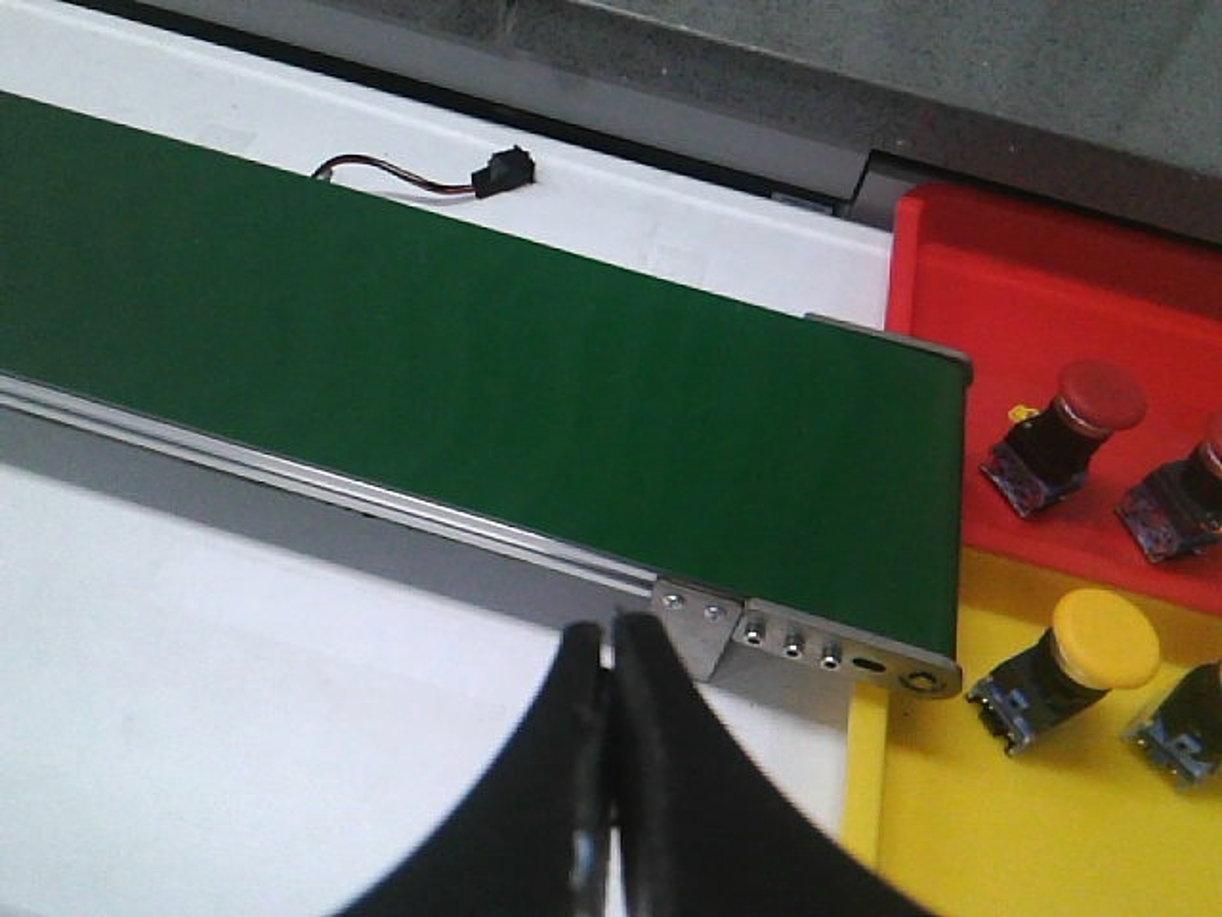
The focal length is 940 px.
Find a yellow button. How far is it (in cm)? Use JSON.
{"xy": [1104, 639], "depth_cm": 33.6}
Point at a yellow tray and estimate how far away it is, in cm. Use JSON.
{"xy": [1072, 826], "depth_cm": 37.1}
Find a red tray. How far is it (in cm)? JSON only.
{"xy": [1033, 287], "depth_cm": 56.1}
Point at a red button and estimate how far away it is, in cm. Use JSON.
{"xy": [1100, 392], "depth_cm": 40.8}
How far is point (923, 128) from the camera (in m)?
0.52
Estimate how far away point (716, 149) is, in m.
0.58
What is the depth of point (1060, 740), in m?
0.39
